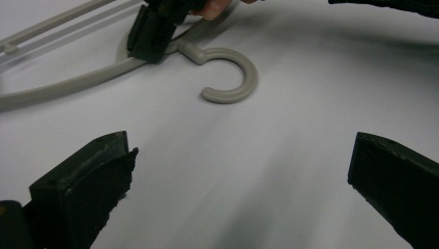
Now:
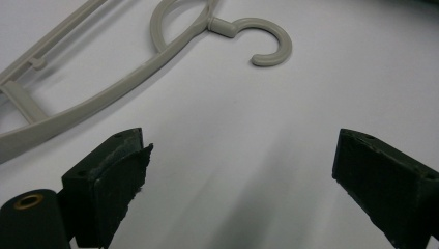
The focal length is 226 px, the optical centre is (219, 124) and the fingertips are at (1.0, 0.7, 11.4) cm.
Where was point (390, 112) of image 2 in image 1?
[390, 123]
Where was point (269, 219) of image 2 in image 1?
[272, 224]
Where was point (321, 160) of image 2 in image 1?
[327, 165]
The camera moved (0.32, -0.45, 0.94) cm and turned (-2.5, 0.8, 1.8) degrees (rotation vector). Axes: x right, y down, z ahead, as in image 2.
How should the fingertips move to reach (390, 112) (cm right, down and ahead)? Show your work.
Match in image 1: (390, 123)
Lens distortion: small
Corrected for the turn = (390, 123) rotated by (2.5, -0.8, -1.8) degrees = (385, 108)
Shift in x = 385 - 390 = -5 px, too small to triangulate
Depth ~ 18.7 cm
Right of the camera ~ 14.4 cm
Down from the camera ~ -1.0 cm
From the fingertips = (right, down, depth) - fingertips = (14.4, -1.0, 18.7) - (1.0, 0.7, 11.4) = (13.4, -1.7, 7.3) cm
Between the fingers? no
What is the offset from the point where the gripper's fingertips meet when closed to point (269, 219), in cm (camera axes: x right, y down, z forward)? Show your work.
Match in image 1: (272, 224)
Lens distortion: small, but the shift is too small to rely on once the turn is undone
Depth ~ 13.8 cm
Right of the camera = (x - centre x) * depth / focal length = (269 - 219) * 13.8 / 226 = 3.1 cm
Down from the camera = (y - centre y) * depth / focal length = (219 - 124) * 13.8 / 226 = 5.8 cm
From the fingertips = (right, down, depth) - fingertips = (3.1, 5.8, 13.8) - (1.0, 0.7, 11.4) = (2.1, 5.1, 2.4) cm
Between the fingers? no
